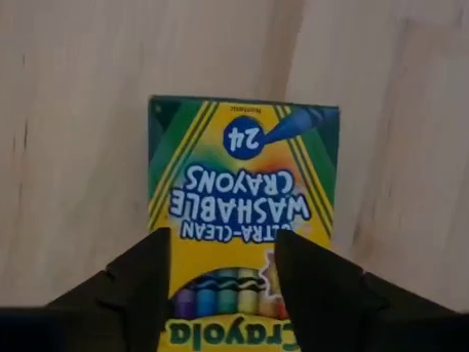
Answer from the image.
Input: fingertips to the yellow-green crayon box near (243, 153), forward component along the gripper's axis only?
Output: 0.020 meters forward.
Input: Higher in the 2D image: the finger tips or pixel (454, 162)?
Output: Pixel (454, 162).
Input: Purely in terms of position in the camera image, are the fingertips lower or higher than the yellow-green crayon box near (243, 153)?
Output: Lower.
